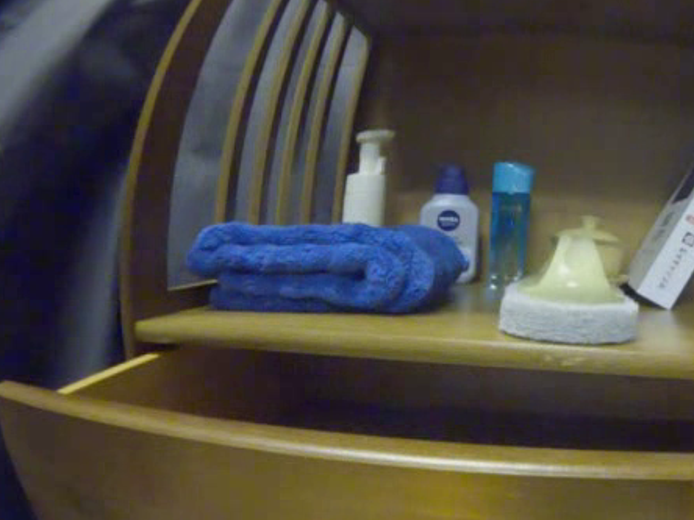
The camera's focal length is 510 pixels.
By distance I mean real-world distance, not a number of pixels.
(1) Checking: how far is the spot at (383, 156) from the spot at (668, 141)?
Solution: Around 32.1 centimeters
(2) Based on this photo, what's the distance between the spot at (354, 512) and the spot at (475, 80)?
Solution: Around 58.3 centimeters
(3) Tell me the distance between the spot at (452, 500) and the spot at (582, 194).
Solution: Around 50.3 centimeters
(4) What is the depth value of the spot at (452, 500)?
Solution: Around 12.3 centimeters
